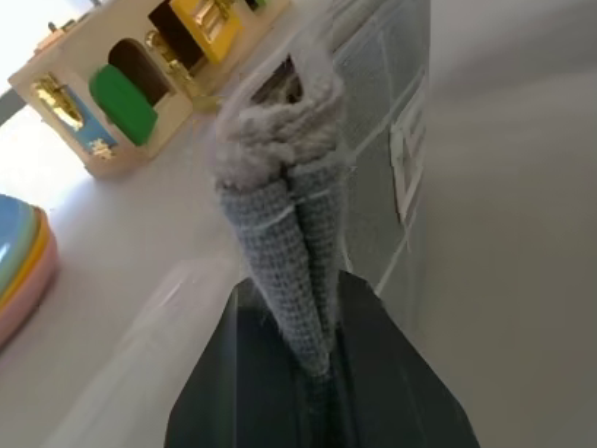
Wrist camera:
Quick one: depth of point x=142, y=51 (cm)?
approx. 53.4 cm
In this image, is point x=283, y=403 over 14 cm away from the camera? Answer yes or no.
no
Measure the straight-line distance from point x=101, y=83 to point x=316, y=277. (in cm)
approx. 47.4 cm
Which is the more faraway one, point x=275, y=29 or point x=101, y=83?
point x=275, y=29
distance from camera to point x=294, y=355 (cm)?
approx. 6.9 cm
